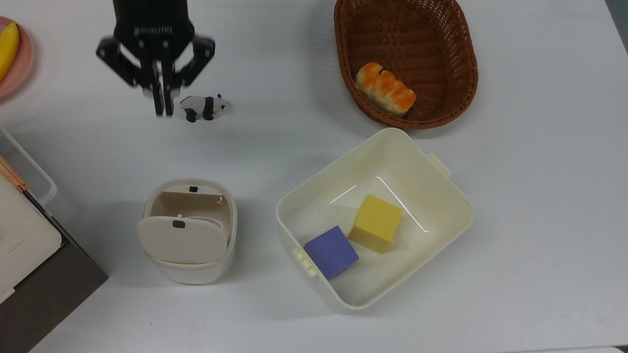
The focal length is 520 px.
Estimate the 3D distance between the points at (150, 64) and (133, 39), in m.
0.031
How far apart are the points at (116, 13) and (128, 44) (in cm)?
3.8
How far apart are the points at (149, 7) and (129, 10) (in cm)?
2.1
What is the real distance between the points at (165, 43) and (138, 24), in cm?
4.0
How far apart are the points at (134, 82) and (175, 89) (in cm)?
4.6
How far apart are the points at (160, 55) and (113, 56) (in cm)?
5.0
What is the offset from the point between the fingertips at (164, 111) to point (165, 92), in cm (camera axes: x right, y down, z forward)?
0.7, -1.9, -3.0
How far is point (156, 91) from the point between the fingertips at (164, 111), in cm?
3.7
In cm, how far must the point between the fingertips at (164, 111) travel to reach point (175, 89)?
4.1
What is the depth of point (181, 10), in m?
0.516
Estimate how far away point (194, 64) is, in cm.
56.4
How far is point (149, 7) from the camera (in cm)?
49.5
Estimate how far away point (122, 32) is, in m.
0.539
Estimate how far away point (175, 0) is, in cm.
50.4
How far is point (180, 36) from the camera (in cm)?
54.2
